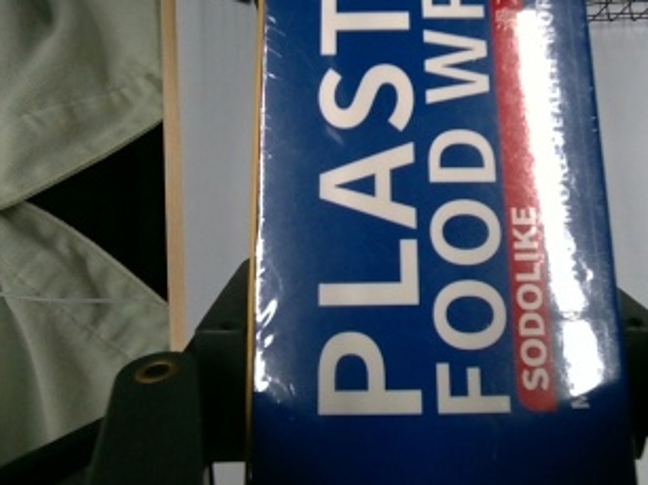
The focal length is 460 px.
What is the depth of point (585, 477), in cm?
6.4
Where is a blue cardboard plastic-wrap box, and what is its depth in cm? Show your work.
Pixel: (441, 394)
Endpoints: (255, 247), (610, 247)
Span in pixels = 610 − 255 = 355 px
Actual span ≈ 5.5 cm
Distance = focal length × actual span / span in pixels = 460 × 5.5 / 355 = 7.1 cm
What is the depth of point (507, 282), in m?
0.070
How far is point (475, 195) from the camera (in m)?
0.072
